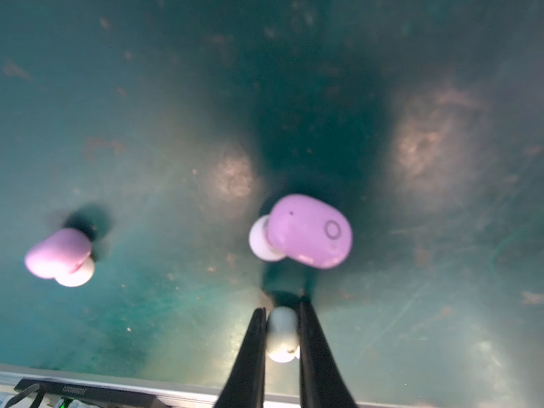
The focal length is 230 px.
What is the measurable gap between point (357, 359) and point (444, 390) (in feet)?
0.17

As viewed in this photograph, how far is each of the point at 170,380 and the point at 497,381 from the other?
21.0 centimetres

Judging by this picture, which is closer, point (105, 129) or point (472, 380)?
point (105, 129)

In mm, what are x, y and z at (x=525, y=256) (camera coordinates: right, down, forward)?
(71, 14, 64)

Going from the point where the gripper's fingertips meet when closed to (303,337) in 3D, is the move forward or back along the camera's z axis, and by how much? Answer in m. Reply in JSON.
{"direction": "back", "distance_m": 0.021}

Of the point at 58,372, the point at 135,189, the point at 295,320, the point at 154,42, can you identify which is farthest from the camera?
the point at 58,372

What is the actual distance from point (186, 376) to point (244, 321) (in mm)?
109

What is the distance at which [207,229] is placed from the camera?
7.8 centimetres

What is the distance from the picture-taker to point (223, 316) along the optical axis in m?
0.11

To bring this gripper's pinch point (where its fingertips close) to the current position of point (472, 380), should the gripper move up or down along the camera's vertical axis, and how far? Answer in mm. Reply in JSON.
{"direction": "down", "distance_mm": 35}

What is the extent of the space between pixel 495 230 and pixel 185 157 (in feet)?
0.28

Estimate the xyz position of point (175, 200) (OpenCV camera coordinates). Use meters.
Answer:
(-0.030, -0.001, 0.072)

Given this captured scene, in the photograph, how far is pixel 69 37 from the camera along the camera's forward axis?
4.8 cm

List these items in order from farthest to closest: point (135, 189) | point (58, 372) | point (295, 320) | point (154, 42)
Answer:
point (58, 372) → point (295, 320) → point (135, 189) → point (154, 42)

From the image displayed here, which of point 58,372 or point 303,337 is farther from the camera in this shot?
point 58,372

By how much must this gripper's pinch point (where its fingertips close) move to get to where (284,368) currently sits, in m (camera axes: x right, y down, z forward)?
(0.007, 0.049, 0.047)

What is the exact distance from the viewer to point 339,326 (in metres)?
0.10

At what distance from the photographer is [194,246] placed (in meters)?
0.09

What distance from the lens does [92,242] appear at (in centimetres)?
9.4

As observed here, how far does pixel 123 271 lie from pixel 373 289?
0.10 metres

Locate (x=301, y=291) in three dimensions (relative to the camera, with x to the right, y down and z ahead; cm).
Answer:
(1.2, 3.1, 9.1)

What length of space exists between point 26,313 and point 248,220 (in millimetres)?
181

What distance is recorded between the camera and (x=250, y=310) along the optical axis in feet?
0.35

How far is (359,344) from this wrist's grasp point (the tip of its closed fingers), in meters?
0.04

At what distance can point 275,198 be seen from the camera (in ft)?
0.21

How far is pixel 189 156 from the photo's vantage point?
0.202 feet
